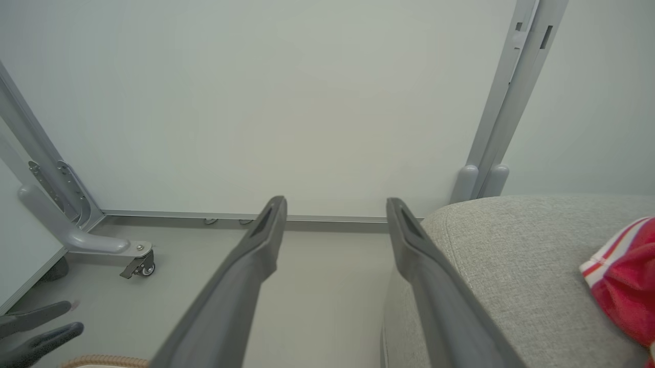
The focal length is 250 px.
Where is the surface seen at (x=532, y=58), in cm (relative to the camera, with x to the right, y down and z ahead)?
(34.6, -21.2, 40.8)

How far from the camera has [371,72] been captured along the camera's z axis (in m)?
0.436

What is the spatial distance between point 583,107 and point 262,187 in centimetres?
66.4

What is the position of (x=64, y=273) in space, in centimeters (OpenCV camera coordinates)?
(-66.5, 22.7, 60.0)

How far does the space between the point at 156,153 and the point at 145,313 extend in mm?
350

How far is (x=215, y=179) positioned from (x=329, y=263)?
1.117 ft

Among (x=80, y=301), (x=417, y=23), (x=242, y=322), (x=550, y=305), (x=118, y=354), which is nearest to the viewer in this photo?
(x=242, y=322)

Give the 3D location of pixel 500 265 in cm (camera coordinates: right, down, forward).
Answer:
(14.7, 7.0, 21.0)

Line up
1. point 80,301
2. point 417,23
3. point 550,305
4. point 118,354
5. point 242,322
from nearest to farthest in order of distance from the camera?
point 242,322 → point 550,305 → point 417,23 → point 118,354 → point 80,301

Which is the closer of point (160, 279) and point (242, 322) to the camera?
point (242, 322)

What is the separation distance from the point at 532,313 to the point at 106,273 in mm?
833

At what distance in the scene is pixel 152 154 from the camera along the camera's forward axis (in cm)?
56.2

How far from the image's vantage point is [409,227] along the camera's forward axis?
9.2 centimetres

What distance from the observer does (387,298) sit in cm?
37.0

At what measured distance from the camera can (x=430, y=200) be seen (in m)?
0.590

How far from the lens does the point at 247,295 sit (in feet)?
0.237

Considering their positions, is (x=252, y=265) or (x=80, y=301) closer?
(x=252, y=265)

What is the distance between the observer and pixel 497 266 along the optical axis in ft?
0.691

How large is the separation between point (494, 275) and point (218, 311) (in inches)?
8.83

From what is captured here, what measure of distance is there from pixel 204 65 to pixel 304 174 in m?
0.285

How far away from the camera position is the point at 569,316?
6.43 inches

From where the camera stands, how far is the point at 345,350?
460 mm

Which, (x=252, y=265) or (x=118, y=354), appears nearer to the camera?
(x=252, y=265)
